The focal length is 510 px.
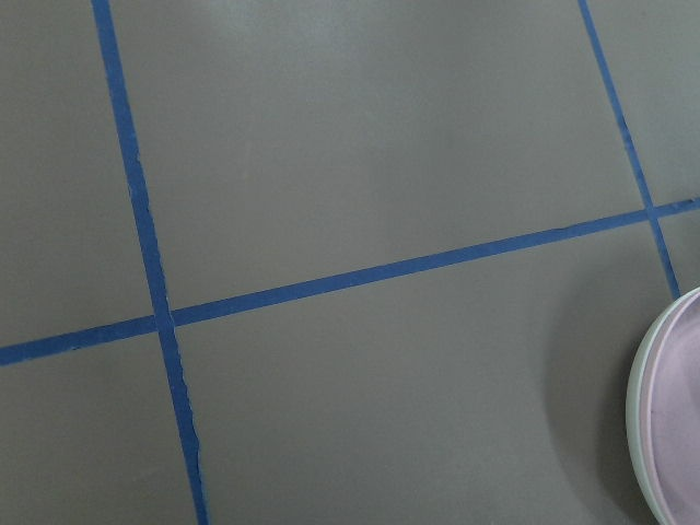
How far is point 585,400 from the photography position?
379 mm

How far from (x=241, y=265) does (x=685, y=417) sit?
13.87 inches

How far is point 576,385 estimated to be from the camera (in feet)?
1.25

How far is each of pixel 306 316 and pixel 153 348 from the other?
93 mm

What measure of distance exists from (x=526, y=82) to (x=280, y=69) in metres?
0.20

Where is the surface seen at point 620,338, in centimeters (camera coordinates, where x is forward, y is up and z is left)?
(39.9, -5.7, -21.2)

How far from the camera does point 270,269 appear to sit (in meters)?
0.33

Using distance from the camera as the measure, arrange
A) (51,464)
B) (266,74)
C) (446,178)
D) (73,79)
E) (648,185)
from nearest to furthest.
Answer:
1. (51,464)
2. (73,79)
3. (266,74)
4. (446,178)
5. (648,185)

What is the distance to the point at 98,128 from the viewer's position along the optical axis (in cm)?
30.9

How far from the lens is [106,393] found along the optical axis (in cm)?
28.6

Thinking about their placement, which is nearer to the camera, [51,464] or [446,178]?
[51,464]

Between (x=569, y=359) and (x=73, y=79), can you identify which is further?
(x=569, y=359)

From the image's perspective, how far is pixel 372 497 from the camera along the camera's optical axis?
0.32 metres

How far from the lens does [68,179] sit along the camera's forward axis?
29.9 cm

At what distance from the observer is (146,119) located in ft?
1.04

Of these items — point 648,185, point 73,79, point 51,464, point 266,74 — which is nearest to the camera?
point 51,464

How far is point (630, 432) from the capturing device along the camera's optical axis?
14.17 inches

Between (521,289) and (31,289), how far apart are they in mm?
320

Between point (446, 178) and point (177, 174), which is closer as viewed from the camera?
point (177, 174)

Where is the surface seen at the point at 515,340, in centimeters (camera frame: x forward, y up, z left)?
(37.0, -5.5, -12.0)

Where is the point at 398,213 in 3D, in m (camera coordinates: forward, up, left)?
(0.359, 0.037, -0.034)

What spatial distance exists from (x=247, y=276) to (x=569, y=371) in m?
0.25

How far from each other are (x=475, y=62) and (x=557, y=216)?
0.14 meters
